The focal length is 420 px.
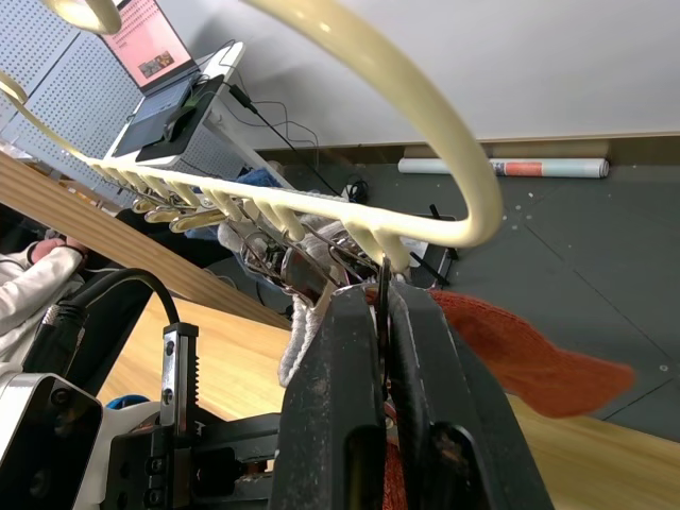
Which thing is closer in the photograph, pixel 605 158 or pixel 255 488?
pixel 255 488

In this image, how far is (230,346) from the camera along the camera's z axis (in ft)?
1.57

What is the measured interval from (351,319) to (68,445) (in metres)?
0.12

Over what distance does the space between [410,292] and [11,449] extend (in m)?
0.12

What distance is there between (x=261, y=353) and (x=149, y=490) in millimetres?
299

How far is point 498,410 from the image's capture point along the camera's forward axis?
0.06 metres

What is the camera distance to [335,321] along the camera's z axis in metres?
0.08

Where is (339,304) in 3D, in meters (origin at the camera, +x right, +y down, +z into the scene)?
(0.000, 0.010, 0.082)

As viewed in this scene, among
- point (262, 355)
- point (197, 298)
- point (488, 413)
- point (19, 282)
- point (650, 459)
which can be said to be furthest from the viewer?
point (19, 282)

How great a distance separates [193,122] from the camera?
1.01 meters

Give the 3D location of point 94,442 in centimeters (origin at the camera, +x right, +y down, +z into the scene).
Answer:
(-8.6, 6.6, 14.2)

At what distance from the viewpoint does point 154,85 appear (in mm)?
1285

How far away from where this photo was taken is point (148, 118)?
1.21m

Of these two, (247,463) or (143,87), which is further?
(143,87)

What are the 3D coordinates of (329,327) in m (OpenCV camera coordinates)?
(-0.002, 0.014, 0.075)

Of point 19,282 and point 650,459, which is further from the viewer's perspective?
point 19,282

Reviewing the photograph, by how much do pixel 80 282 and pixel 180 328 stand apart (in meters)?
0.99

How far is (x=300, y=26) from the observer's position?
0.06 m

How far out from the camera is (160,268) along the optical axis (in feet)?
1.83

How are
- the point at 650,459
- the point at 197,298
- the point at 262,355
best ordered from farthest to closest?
the point at 197,298
the point at 262,355
the point at 650,459

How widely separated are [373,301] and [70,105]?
164.9cm

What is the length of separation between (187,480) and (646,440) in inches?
10.20

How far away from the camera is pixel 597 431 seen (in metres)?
0.26
